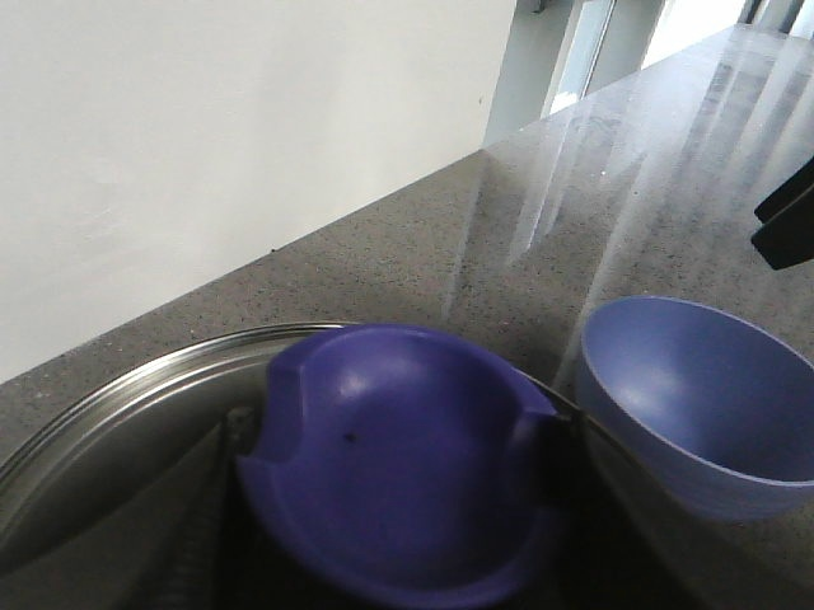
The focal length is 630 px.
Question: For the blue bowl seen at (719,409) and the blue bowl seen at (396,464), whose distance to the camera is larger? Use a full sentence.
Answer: Looking at the blue bowl seen at (719,409) and the blue bowl seen at (396,464), the one further back is the blue bowl seen at (719,409).

